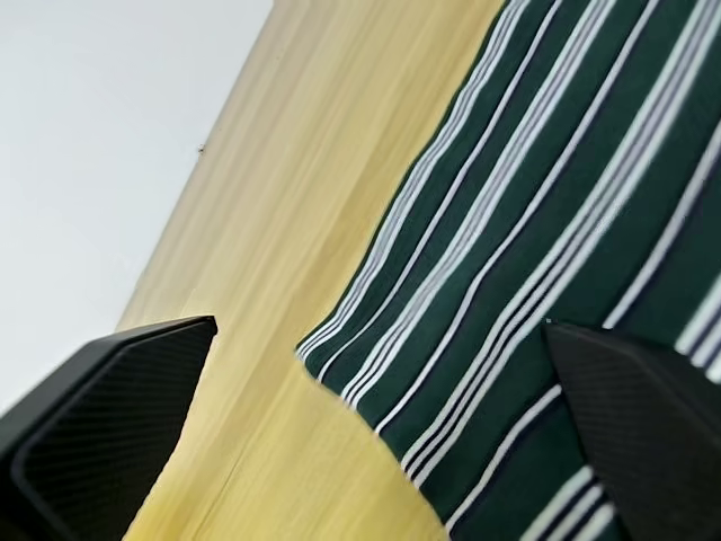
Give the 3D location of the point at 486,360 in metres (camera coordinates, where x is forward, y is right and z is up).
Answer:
(0.111, 0.039, -0.022)

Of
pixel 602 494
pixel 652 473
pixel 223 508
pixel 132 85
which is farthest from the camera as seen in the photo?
pixel 132 85

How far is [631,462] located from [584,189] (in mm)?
82

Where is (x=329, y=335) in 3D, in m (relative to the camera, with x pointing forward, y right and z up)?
(0.177, -0.019, -0.022)

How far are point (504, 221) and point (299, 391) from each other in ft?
0.421

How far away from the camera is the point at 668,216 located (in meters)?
0.088

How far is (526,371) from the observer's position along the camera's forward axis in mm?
101

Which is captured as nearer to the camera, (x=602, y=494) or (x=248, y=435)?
(x=602, y=494)

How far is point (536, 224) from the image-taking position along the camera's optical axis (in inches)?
4.55

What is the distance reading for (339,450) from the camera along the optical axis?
0.146 metres

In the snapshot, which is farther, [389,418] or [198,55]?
[198,55]

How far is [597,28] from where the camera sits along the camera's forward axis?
0.122 m

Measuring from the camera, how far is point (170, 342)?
0.075 metres

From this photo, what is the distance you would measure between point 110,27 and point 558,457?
64.2cm

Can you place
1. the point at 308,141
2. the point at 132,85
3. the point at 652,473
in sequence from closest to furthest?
1. the point at 652,473
2. the point at 308,141
3. the point at 132,85

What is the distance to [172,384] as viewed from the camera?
76 millimetres

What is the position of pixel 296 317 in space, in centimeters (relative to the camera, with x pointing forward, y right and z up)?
(20.7, -4.2, -1.5)

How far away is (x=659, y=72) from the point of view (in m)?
0.101

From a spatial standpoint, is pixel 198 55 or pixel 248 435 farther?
pixel 198 55

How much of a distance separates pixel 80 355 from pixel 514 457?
105 mm

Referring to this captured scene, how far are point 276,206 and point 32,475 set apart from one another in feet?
0.889

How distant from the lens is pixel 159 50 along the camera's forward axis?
46.8cm
